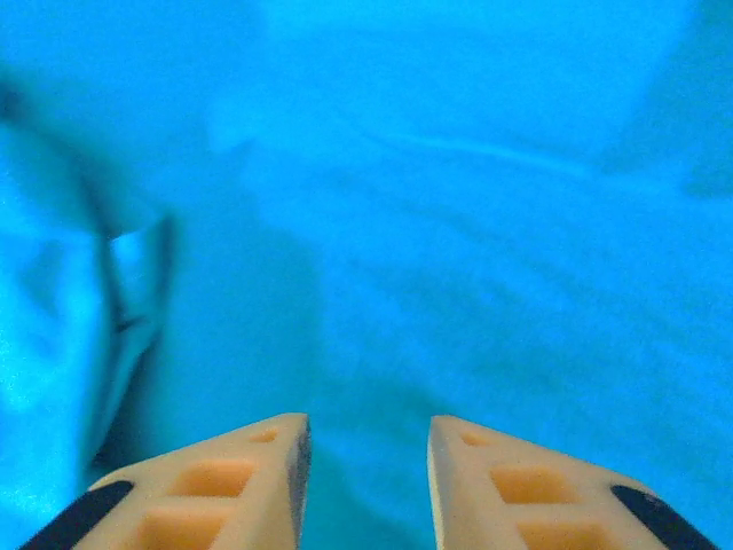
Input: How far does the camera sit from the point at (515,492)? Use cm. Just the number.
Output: 7.3
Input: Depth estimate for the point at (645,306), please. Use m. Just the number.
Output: 0.117
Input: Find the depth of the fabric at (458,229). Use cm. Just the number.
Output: 12.4
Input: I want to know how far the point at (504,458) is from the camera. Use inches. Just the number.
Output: 2.8
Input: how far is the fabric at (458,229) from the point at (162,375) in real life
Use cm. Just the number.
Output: 9.6
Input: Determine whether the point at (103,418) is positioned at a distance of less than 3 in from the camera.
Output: No
